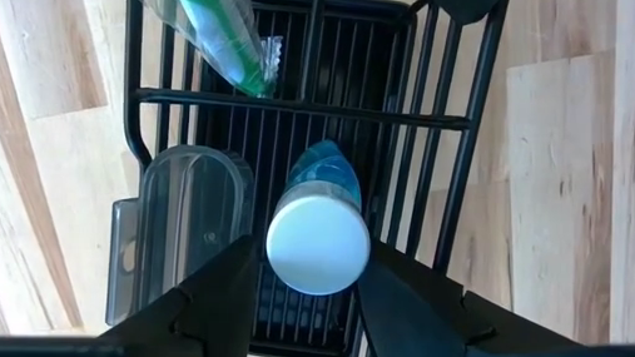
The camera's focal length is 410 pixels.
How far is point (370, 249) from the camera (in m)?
0.094
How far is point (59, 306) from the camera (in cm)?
21.8
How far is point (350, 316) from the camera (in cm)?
19.4
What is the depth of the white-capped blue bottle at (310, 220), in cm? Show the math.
True size ~ 2.0 cm
Endpoints: (269, 230), (360, 210)
Apparent size = sqrt((360 - 269)**2 + (230 - 210)**2) = 93 px
Depth = focal length * true size / apparent size = 410 * 2.0 / 93 = 8.8 cm
